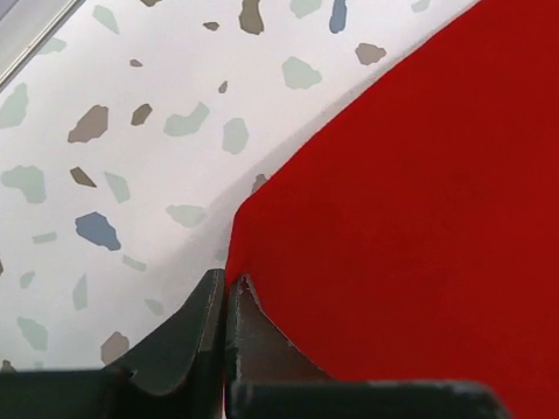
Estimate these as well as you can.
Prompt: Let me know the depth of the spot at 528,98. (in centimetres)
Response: About 17.2 centimetres.

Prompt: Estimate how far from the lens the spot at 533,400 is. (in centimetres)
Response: About 17.9 centimetres.

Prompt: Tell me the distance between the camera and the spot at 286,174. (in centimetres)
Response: About 17.7 centimetres.

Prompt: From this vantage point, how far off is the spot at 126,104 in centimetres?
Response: About 18.2 centimetres.

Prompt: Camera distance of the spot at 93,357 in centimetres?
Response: About 18.5 centimetres.

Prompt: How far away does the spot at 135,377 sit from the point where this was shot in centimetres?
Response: About 6.8 centimetres.

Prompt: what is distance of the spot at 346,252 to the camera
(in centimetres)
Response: About 17.9 centimetres.

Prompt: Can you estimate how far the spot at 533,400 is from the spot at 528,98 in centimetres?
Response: About 11.5 centimetres.

